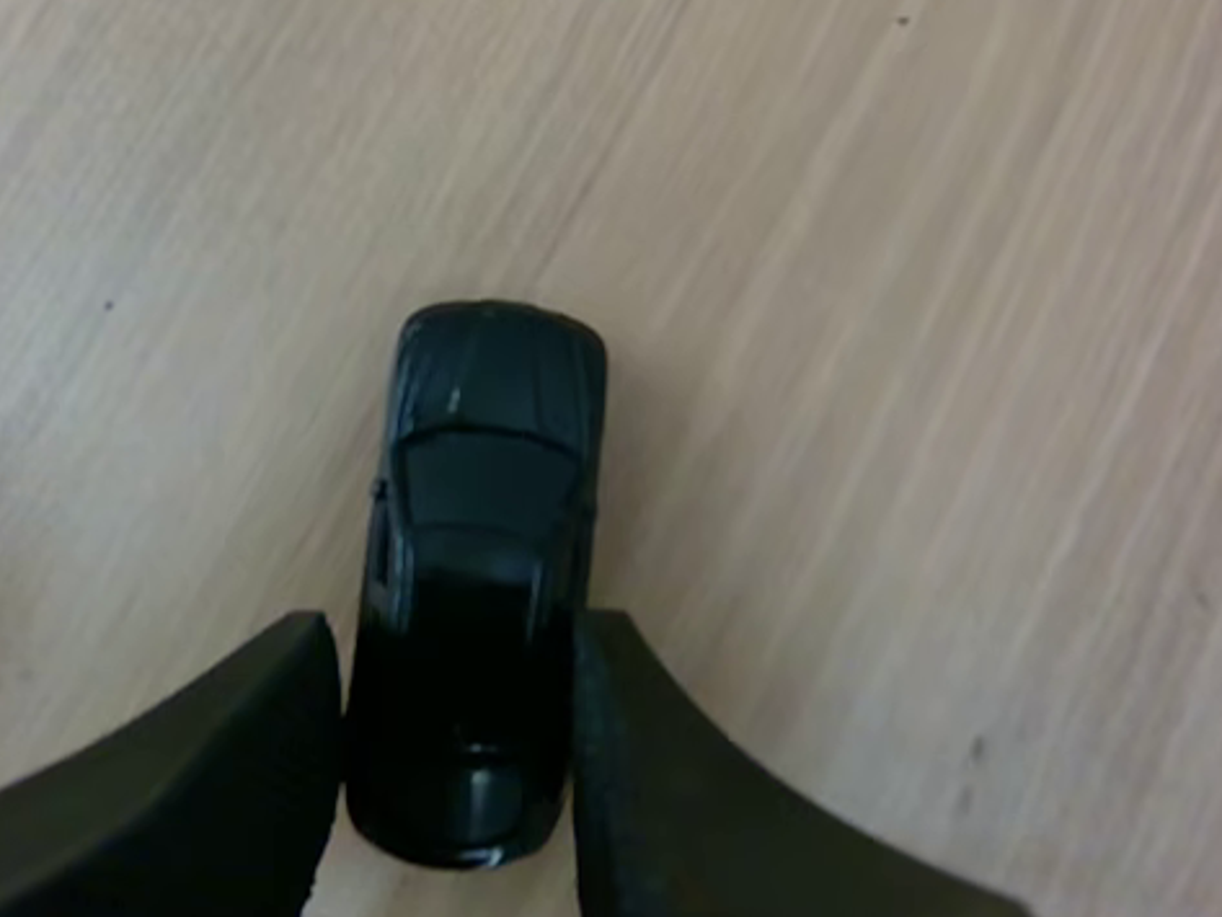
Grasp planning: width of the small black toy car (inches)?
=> roughly 1.0in
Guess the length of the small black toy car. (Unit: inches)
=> roughly 2.5in
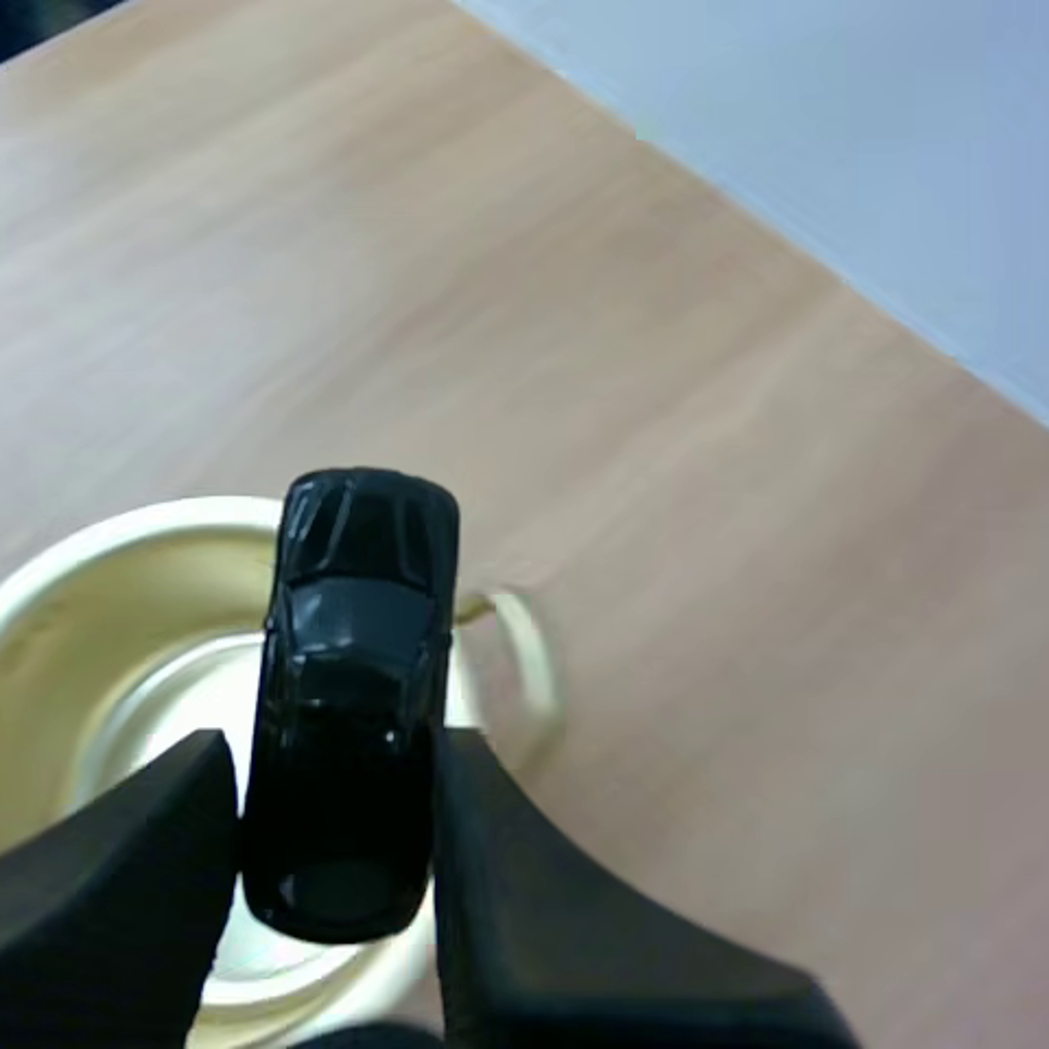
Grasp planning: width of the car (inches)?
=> roughly 1.0in
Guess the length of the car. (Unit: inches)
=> roughly 2.6in
